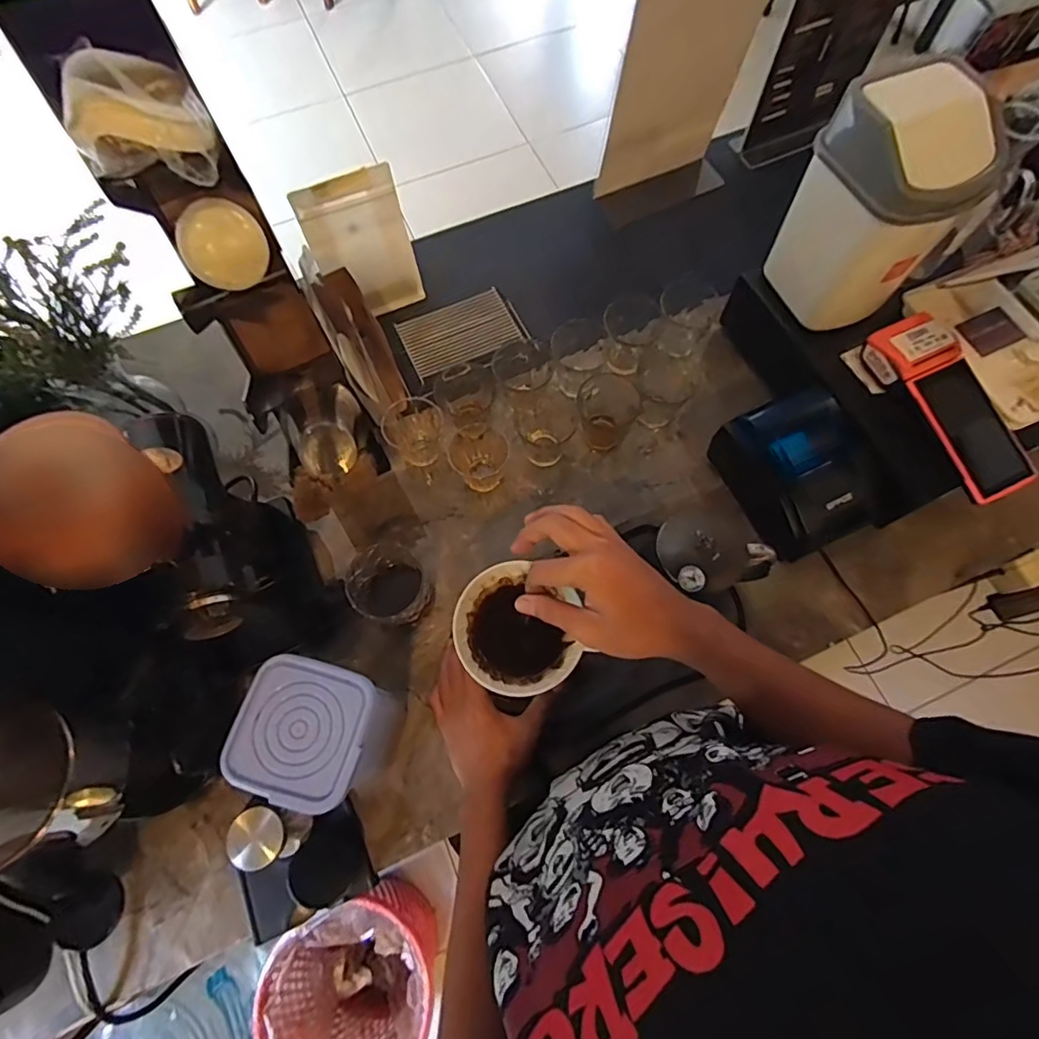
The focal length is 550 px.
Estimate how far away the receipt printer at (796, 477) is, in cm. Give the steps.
Edges: (763, 405), (830, 542)
Real size ≈ 18.3 cm
Apparent size = √((830 − 763)² + (542 − 405)²) = 153 px
Distance from the camera = focal length × real size ÷ apparent size = 550 × 18.3 ÷ 153 = 65.8 cm
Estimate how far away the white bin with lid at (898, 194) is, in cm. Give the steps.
Edges: (766, 280), (987, 92)
Real size ≈ 31.2 cm
Apparent size = √((987 − 766)² + (280 − 92)²) = 290 px
Distance from the camera = focal length × real size ÷ apparent size = 550 × 31.2 ÷ 290 = 59.2 cm
